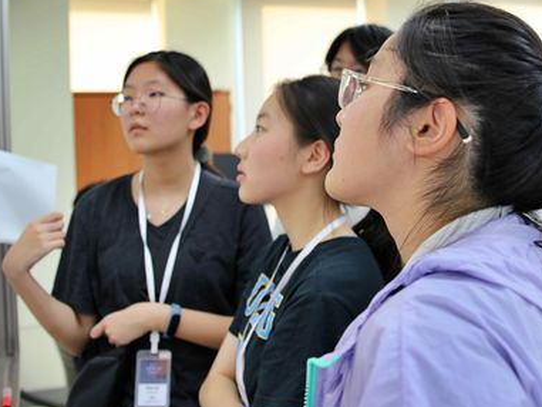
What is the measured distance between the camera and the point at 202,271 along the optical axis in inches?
65.8

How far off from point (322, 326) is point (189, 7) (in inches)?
244

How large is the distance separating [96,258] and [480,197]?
1.17 metres

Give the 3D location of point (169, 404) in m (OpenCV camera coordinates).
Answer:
(-0.23, 0.47, 1.62)

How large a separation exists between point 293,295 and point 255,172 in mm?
324

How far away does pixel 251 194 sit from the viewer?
1429mm

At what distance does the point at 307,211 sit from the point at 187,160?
0.55m

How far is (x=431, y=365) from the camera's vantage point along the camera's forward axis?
62cm

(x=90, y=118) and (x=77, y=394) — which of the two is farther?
(x=90, y=118)

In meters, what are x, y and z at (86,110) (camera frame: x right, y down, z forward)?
(-1.68, -0.85, 6.09)

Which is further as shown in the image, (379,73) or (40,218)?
(40,218)

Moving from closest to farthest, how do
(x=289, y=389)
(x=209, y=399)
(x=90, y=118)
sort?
1. (x=289, y=389)
2. (x=209, y=399)
3. (x=90, y=118)

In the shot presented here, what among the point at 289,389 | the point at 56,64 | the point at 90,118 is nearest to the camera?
the point at 289,389

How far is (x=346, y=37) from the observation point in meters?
2.13

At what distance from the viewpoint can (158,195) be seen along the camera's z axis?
5.82 ft

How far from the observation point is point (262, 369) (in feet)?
3.70

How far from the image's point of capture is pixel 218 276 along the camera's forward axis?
5.51 feet

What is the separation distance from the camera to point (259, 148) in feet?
4.60

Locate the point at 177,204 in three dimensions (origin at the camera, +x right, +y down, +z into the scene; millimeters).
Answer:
(-242, -1, 1751)

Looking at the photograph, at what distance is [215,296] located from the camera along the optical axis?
1.69 metres

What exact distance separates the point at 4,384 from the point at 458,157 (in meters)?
1.42

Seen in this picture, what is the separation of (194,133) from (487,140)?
3.93ft
